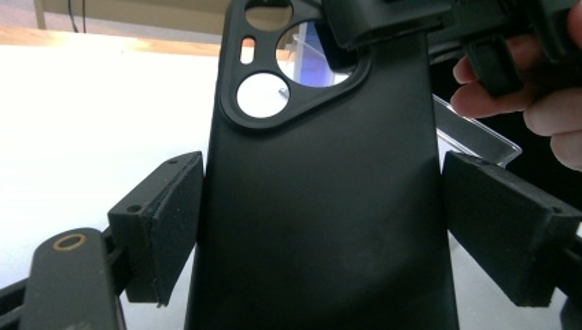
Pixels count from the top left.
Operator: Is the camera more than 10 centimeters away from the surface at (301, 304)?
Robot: no
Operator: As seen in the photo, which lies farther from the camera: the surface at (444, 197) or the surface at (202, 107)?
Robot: the surface at (202, 107)
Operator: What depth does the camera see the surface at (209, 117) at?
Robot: approximately 29.6 centimeters
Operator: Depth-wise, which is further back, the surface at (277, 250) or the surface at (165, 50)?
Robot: the surface at (165, 50)
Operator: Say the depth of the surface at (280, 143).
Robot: approximately 9.1 centimeters
